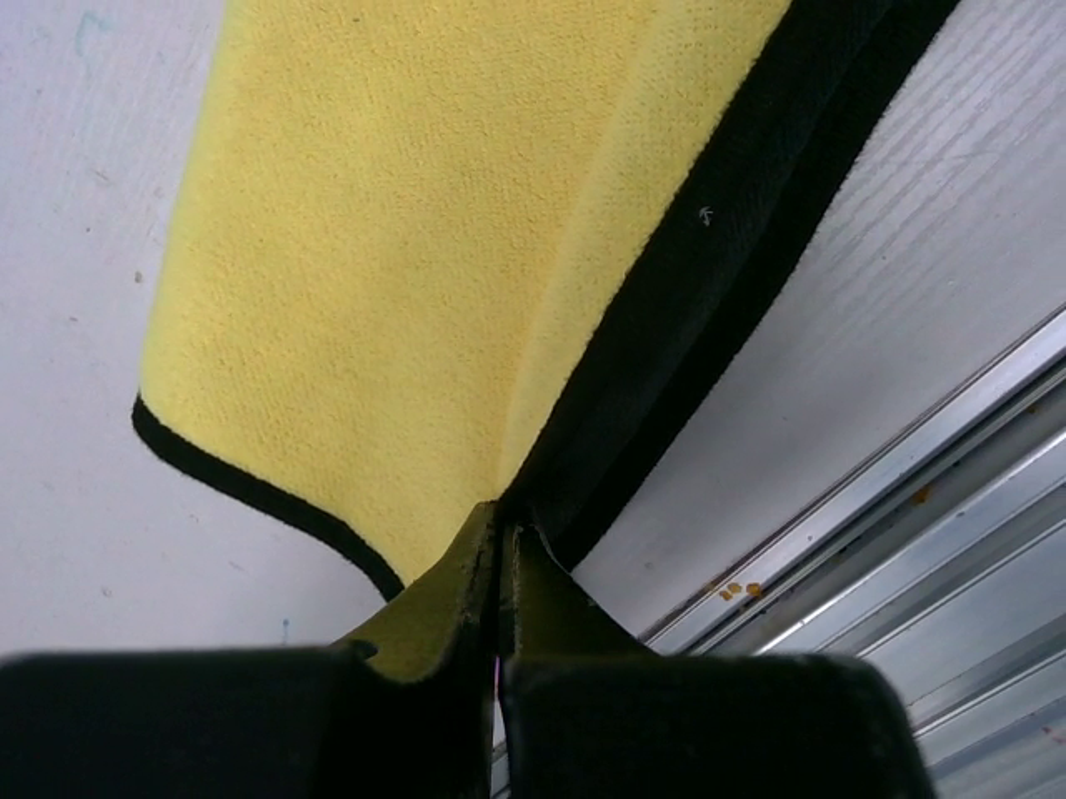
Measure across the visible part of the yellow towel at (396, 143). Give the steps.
Real size ≈ 13.9 cm
Edges: (222, 36), (703, 334)
Apparent size = √((703 − 222)² + (334 − 36)²) = 566 px
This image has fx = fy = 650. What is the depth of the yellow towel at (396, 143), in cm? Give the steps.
Depth = focal length × real size ÷ apparent size = 650 × 13.9 ÷ 566 = 16.0 cm
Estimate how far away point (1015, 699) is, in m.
0.171
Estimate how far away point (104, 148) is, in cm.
18.5
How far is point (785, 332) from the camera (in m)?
0.156
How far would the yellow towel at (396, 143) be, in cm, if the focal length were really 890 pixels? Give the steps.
Depth = focal length × real size ÷ apparent size = 890 × 13.9 ÷ 566 = 21.9 cm
